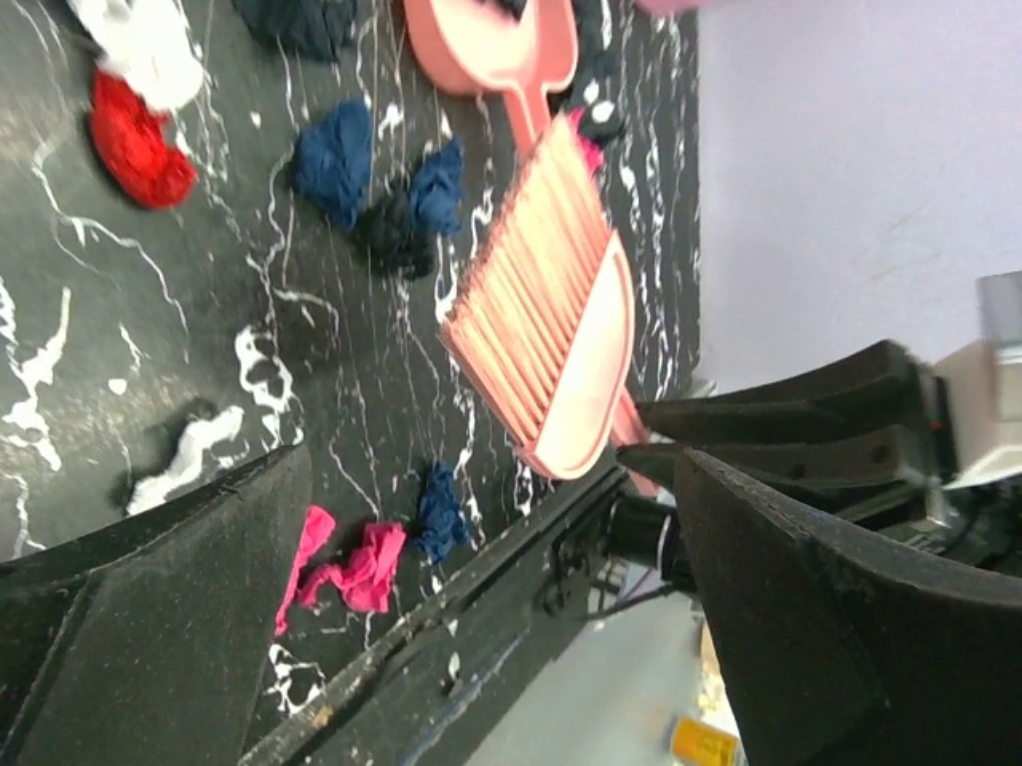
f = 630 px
What's the z-distance of the pink dustpan from the camera, in metres?
=> It's 0.378 metres away.
Width across the red scrap, please. In metres, please.
=> The red scrap: about 0.027 metres.
